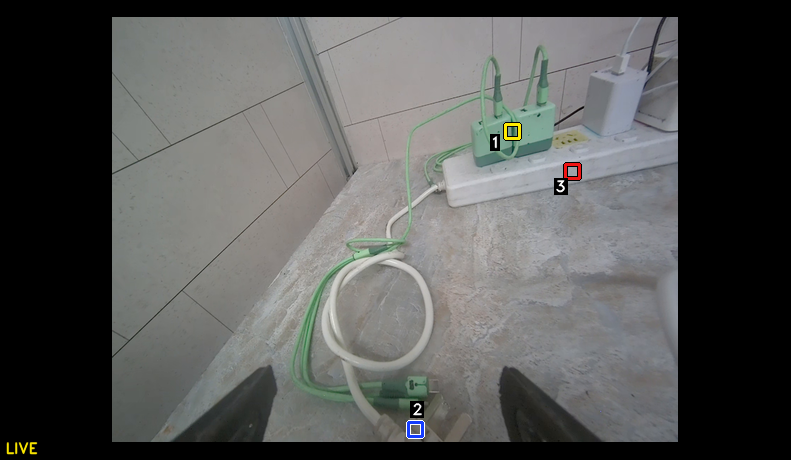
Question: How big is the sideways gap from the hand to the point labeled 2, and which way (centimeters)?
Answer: right 1.7

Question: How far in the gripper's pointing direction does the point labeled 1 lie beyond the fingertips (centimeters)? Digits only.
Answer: 23.3

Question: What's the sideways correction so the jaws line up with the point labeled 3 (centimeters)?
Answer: right 20.7

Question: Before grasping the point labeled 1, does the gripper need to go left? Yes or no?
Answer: no

